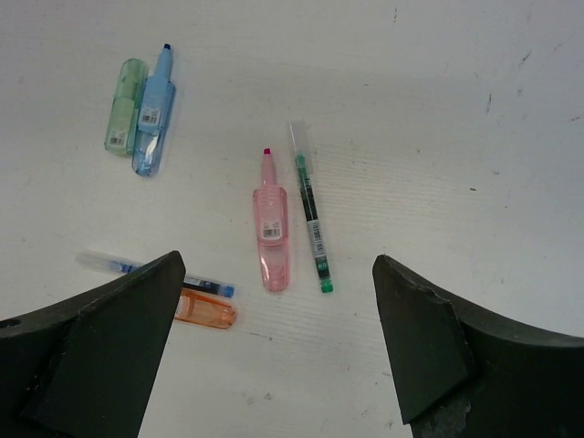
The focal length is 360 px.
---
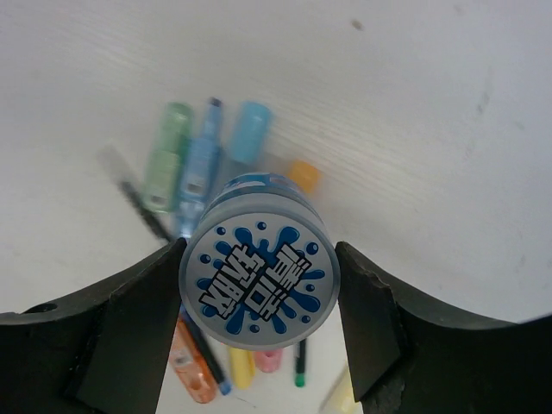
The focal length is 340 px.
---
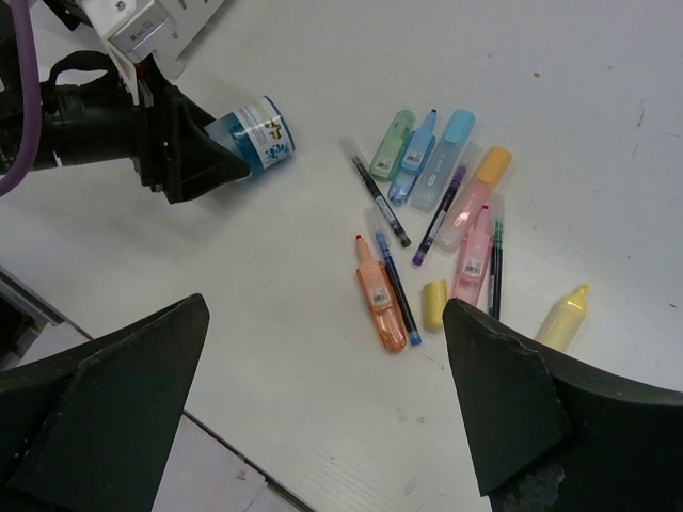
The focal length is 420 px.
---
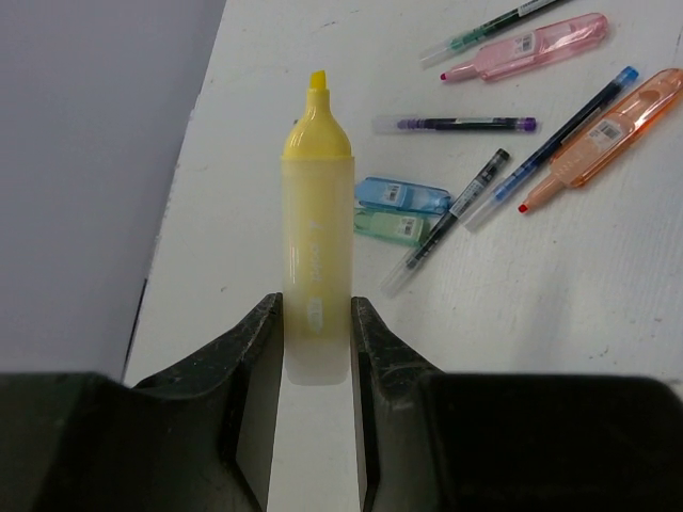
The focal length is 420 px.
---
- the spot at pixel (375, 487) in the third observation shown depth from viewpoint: 34.0 centimeters
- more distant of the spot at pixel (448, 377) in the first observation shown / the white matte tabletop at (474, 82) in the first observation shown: The white matte tabletop at (474, 82) in the first observation shown
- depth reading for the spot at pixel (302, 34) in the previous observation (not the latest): 51.8 centimeters
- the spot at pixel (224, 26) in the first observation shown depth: 30.9 centimeters
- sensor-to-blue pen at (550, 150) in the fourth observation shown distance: 28.2 centimeters
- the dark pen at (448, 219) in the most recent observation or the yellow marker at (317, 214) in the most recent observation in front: The yellow marker
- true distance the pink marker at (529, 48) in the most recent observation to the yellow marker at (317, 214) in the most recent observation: 25.9 centimeters
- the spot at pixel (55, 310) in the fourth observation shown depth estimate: 55.1 centimeters
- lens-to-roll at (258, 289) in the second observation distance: 13.2 centimeters
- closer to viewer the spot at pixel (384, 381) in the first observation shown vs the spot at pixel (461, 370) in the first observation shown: The spot at pixel (461, 370) in the first observation shown
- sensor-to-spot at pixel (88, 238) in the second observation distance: 28.6 centimeters
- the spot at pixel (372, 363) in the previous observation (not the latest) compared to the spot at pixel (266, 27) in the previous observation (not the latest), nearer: The spot at pixel (372, 363) in the previous observation (not the latest)
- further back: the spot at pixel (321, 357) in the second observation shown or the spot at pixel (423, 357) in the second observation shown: The spot at pixel (321, 357) in the second observation shown
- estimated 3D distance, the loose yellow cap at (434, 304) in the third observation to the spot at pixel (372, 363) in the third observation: 7.6 centimeters
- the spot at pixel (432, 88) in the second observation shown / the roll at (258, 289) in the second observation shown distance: 21.4 centimeters
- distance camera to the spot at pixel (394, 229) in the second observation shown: 27.1 centimeters
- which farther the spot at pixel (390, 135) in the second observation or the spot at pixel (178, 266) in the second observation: The spot at pixel (390, 135) in the second observation
